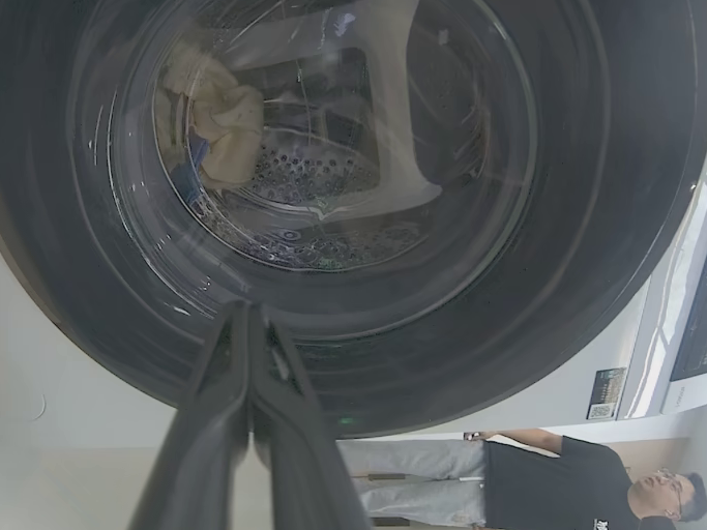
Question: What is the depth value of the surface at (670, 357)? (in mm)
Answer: 535 millimetres

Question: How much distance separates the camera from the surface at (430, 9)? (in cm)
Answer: 32.6 centimetres

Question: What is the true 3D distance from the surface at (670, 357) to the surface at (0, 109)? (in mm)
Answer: 609 millimetres

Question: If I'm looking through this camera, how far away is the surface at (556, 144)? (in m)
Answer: 0.375 metres

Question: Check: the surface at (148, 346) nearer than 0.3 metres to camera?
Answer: No

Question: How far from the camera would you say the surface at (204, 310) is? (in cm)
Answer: 41.7 centimetres

